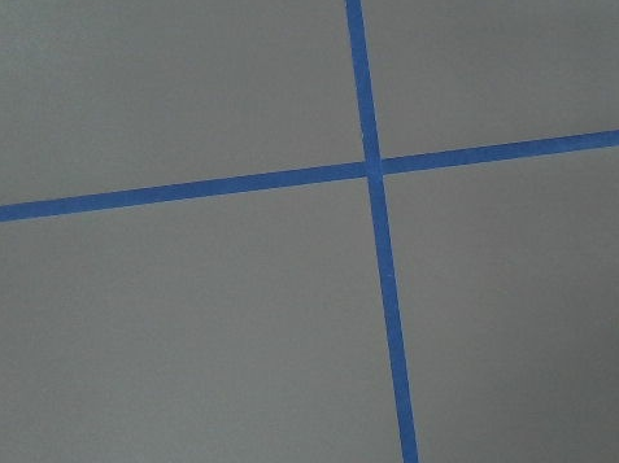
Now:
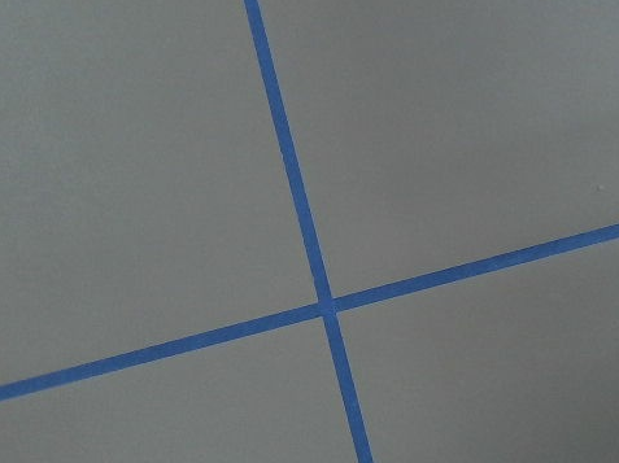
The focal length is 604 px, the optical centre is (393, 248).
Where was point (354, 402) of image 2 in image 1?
[390, 273]
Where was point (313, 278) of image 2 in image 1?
[362, 133]
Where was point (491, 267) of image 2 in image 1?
[557, 148]
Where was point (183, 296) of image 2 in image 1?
[217, 133]
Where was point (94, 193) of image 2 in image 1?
[127, 4]
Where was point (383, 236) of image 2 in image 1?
[445, 98]
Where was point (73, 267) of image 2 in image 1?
[97, 85]
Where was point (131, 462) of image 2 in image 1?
[145, 304]
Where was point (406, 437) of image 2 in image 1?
[440, 316]
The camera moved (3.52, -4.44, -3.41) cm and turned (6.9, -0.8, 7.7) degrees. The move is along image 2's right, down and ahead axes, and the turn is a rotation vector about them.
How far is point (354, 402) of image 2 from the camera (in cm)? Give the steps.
In image 1: (390, 273)
Lens distortion: small
With the camera's turn undone = (390, 273) rotated by (-6.9, 0.8, -7.7) degrees = (407, 346)
Disparity in y = 346 − 402 = -56 px
Pixels from centre = 346 − 248 = 98 px
Depth = (focal length × move down − pixels from centre × move ahead) ÷ disparity = (604 × (-4.44) − 98 × (-3.41)) ÷ (-56) = (-2681.76 − (-334.18)) ÷ (-56) = -2347.58 ÷ (-56) = 41.9 cm
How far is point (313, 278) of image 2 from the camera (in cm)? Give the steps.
In image 1: (362, 133)
Lens distortion: small
With the camera's turn undone = (362, 133) rotated by (-6.9, 0.8, -7.7) degrees = (361, 211)
Disparity in y = 211 − 278 = -67 px
Pixels from centre = 211 − 248 = -37 px
Depth = (focal length × move down − pixels from centre × move ahead) ÷ disparity = (604 × (-4.44) − (-37) × (-3.41)) ÷ (-67) = (-2681.76 − 126.17) ÷ (-67) = -2807.93 ÷ (-67) = 41.9 cm
